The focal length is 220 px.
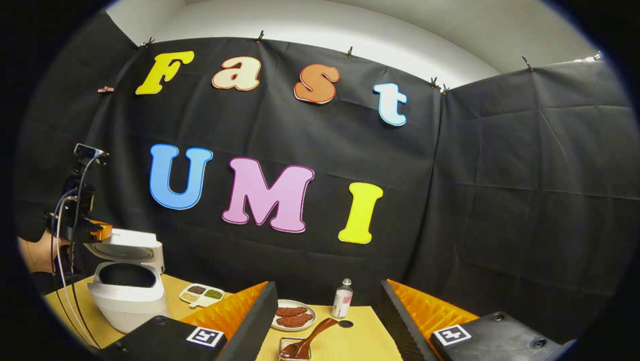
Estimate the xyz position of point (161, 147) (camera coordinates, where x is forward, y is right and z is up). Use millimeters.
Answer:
(766, -720, 177)

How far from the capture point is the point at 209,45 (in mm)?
810

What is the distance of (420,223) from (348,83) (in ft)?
2.970

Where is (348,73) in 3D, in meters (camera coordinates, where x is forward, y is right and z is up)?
(1.016, 0.144, 0.655)

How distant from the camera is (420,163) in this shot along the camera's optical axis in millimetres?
1038

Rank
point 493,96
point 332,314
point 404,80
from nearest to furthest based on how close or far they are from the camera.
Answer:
point 332,314 → point 493,96 → point 404,80

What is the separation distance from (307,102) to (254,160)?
1.293 feet

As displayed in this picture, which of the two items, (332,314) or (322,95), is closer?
(332,314)

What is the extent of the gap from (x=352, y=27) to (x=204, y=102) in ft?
3.860

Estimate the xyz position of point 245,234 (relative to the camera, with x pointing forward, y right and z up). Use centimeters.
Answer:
(84.7, -31.7, -25.7)

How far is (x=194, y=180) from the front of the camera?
0.813 m

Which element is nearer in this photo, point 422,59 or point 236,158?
point 236,158

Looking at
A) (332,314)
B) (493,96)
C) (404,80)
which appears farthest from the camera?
(404,80)

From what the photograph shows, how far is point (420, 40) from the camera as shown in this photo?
1.287 meters

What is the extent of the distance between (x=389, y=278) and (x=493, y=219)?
604 millimetres

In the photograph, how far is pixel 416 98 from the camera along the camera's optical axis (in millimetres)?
1095

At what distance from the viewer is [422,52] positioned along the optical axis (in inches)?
49.50

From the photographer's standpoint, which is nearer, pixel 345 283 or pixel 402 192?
pixel 345 283

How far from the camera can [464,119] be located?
3.165ft

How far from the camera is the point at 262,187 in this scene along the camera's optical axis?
2.860ft

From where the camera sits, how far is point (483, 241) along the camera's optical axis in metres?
0.683

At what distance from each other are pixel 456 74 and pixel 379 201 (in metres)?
1.437

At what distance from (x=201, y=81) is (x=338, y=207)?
0.955 meters
